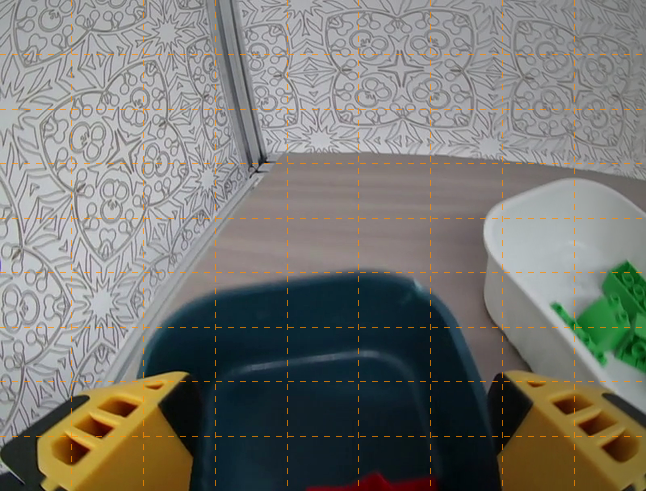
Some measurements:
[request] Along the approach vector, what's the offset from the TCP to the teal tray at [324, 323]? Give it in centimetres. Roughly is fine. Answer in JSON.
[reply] {"value_cm": 10}
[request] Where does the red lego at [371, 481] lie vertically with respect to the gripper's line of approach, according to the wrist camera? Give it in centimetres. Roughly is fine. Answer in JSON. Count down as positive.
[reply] {"down_cm": 8}
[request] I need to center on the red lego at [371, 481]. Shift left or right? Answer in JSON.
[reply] {"value": "right"}
